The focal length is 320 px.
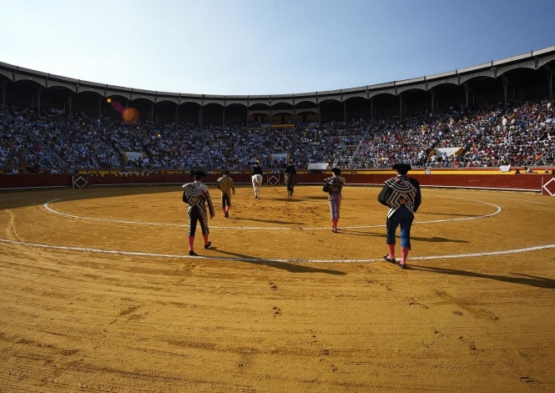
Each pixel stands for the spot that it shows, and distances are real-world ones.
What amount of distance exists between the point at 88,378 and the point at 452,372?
3.09 m

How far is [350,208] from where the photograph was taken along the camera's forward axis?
48.6 ft

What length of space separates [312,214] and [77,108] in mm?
42294

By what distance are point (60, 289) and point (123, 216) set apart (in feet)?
24.9

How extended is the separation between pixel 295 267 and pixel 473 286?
2.75 meters

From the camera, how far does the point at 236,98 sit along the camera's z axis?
48281 mm

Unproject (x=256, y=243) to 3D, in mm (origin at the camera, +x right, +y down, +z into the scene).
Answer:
(-501, 1122, 7637)

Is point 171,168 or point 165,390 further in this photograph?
point 171,168

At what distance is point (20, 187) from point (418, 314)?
3145cm

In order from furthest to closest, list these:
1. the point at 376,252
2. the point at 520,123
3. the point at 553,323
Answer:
1. the point at 520,123
2. the point at 376,252
3. the point at 553,323

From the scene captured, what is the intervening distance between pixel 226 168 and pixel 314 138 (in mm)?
14632

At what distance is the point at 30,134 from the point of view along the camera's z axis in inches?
1309

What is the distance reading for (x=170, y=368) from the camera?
281 centimetres

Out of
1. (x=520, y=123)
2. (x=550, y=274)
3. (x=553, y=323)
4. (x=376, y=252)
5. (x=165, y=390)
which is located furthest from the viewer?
(x=520, y=123)

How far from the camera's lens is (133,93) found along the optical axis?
141 feet

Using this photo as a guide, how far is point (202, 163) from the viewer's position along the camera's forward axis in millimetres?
42562

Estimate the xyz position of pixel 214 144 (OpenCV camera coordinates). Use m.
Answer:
(-9.17, -7.58, 46.59)

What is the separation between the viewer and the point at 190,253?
21.2 ft

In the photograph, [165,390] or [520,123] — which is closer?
[165,390]

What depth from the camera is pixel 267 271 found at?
5445 mm

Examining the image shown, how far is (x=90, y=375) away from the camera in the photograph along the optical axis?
8.88ft

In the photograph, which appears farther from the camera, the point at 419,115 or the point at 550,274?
the point at 419,115

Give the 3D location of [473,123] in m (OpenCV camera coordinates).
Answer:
(21.83, -8.08, 35.41)
